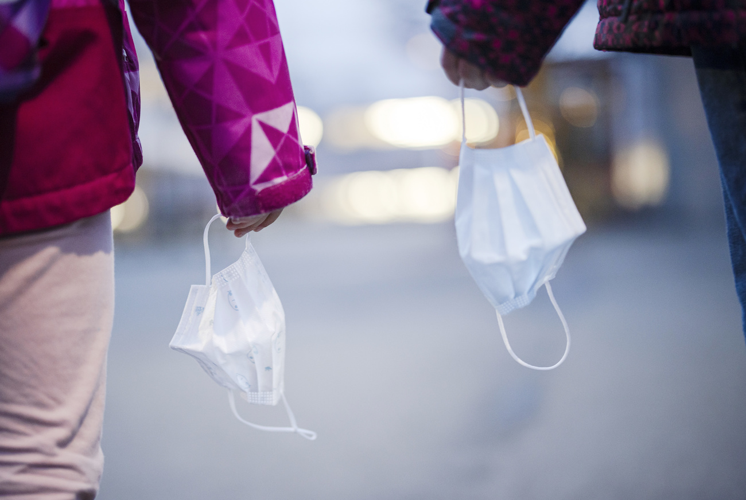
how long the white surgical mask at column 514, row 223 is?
Approx. 30.7cm

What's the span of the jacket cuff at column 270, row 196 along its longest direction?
Approx. 8.3cm

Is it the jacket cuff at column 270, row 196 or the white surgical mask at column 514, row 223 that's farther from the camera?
The white surgical mask

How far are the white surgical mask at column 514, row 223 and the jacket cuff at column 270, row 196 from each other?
Approx. 29.4cm

